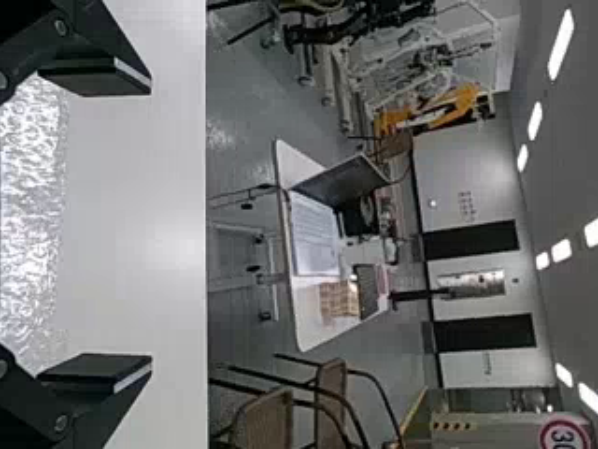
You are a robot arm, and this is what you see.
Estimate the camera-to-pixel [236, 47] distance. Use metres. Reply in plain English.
2.59 m, roughly.
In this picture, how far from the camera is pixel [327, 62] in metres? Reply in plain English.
I'd estimate 4.10 m.
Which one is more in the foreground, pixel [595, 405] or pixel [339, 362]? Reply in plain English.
Pixel [339, 362] is nearer.
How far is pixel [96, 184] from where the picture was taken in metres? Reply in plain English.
Close to 0.45 m.
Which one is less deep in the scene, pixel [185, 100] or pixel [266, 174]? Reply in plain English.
Pixel [185, 100] is nearer the lens.
